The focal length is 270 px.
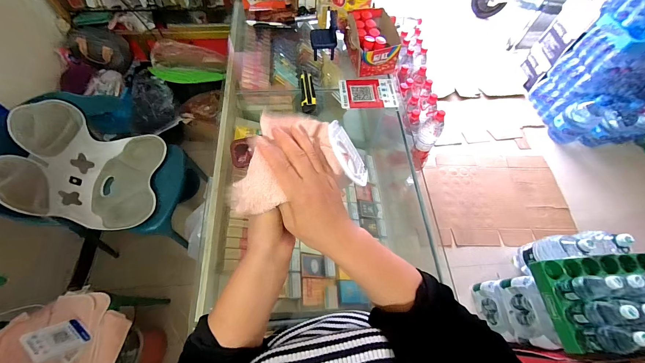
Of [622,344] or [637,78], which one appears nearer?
[622,344]

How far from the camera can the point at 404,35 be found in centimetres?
131.7

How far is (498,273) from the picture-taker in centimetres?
155.0

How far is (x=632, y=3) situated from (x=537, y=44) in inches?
29.62

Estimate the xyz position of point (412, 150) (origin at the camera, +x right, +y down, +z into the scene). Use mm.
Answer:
(405, -140, 1241)

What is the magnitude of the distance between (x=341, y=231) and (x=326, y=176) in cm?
7.6

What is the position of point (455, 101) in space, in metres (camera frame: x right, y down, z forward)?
(1.078, -0.647, 2.227)

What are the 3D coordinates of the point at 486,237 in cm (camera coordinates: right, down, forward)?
(99.5, 34.1, 166.2)

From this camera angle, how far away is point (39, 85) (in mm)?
1181

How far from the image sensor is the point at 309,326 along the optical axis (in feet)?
1.324

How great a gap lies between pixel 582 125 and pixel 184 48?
110.74 inches

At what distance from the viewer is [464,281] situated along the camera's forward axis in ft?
4.991

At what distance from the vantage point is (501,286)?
1222 millimetres

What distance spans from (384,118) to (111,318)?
116.9cm

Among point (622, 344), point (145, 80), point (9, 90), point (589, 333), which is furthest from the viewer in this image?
point (145, 80)

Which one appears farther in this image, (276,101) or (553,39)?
(553,39)

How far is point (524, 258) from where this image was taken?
1517 mm

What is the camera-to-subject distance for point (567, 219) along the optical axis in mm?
1813

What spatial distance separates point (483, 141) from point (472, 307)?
1226mm

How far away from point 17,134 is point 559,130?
10.275ft

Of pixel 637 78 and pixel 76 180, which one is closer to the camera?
pixel 76 180

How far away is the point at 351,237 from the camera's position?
0.352 m

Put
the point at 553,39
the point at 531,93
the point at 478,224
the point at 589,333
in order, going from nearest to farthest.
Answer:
the point at 589,333
the point at 478,224
the point at 553,39
the point at 531,93
